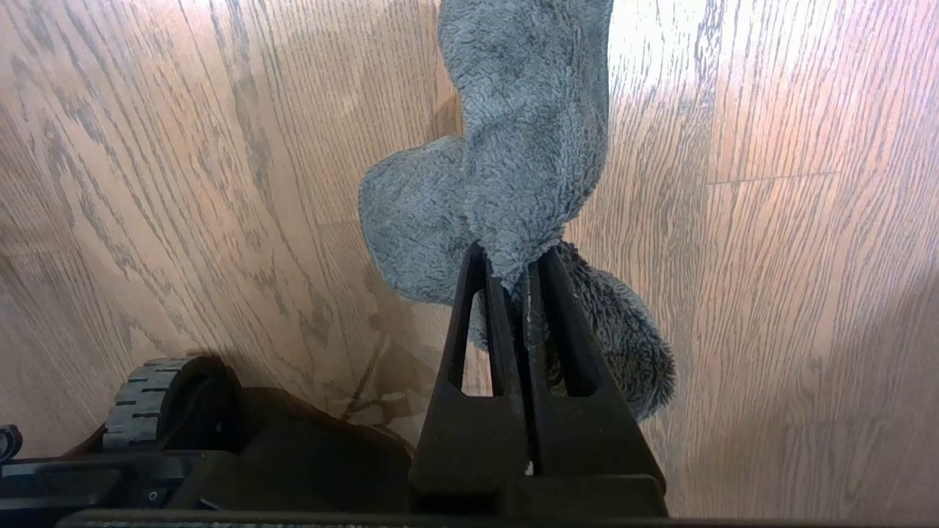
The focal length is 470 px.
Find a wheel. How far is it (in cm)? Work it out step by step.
Location: (174, 411)
Edge pixels: (114, 405), (236, 401)
Size in the image = sqrt((236 - 114)**2 + (405 - 401)**2) = 122 px
Actual size ~ 12.4 cm
Depth = focal length * actual size / size in the image = 470 * 12.4 / 122 = 47.8 cm
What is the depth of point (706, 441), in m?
0.582
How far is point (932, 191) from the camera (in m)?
0.459
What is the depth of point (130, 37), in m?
0.406
